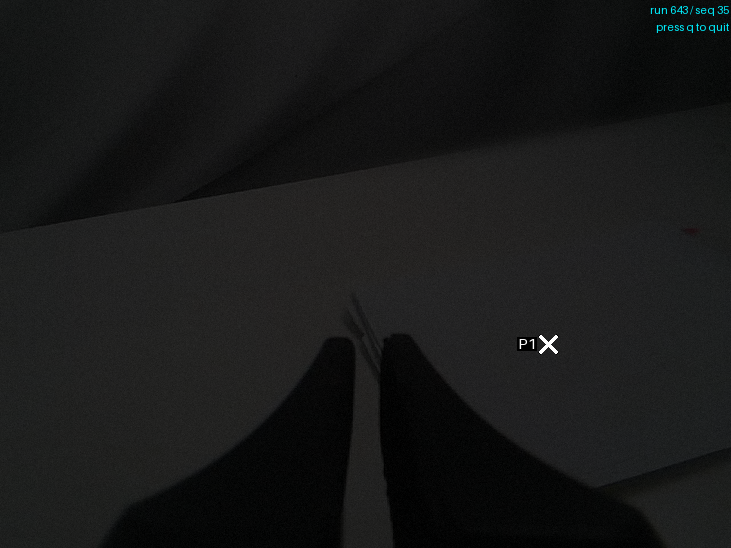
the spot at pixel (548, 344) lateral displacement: right 5.2 in
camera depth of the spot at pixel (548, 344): 16.2 in
